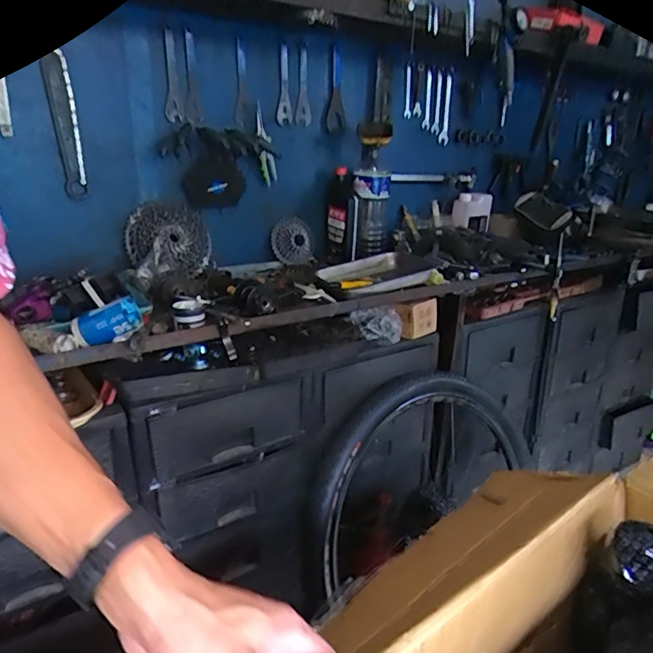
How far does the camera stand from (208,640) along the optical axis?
29.5 centimetres

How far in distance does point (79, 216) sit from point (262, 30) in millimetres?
571

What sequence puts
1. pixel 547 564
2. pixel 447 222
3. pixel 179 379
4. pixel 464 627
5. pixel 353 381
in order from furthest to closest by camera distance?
pixel 447 222, pixel 353 381, pixel 179 379, pixel 547 564, pixel 464 627

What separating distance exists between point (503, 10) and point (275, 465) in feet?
3.752

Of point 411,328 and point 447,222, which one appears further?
point 447,222

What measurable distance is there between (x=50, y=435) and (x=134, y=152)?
0.919 m

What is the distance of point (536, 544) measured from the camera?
0.611 m

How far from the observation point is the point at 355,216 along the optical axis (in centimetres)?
138.8

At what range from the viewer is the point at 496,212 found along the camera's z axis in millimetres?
1931

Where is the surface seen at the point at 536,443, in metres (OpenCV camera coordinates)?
(0.658, 0.365, 1.603)

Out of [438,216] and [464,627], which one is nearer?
[464,627]

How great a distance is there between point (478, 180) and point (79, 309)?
1.260 m

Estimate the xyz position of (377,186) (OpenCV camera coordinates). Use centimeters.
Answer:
(13.4, -37.1, 135.7)

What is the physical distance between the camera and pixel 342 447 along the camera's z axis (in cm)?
110.8

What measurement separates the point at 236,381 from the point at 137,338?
206mm

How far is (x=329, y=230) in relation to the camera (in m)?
1.438

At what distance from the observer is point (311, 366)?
1.063 metres

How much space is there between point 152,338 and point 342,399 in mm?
467

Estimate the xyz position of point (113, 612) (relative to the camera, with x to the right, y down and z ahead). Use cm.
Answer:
(-13.1, 17.6, 31.5)

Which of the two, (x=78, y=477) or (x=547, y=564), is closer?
(x=78, y=477)

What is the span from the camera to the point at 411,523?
118.0 centimetres

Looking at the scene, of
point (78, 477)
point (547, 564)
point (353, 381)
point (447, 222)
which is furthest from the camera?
point (447, 222)

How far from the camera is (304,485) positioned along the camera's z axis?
113.1 cm
